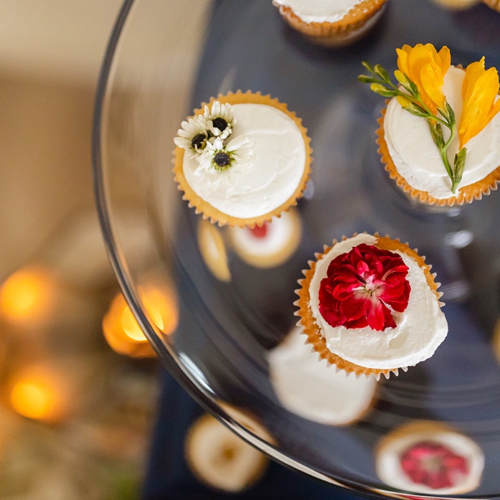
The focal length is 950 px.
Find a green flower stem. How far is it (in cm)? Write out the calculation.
Position in the image: (421, 112)
Edges: (366, 62), (464, 163)
Apparent size = sqrt((464 - 366)^2 + (163 - 62)^2) = 141 px
Real size: about 6.1 cm
Depth = focal length * real size / apparent size = 950 * 6.1 / 141 = 41.1 cm
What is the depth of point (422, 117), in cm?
41.1
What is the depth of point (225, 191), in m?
0.432
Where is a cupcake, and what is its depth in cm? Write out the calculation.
Position in the image: (443, 127)
Edges: (399, 49), (483, 194)
Apparent size = sqrt((483 - 399)^2 + (194 - 49)^2) = 168 px
Real size: about 7.4 cm
Depth = focal length * real size / apparent size = 950 * 7.4 / 168 = 41.8 cm
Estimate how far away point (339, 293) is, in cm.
39.8
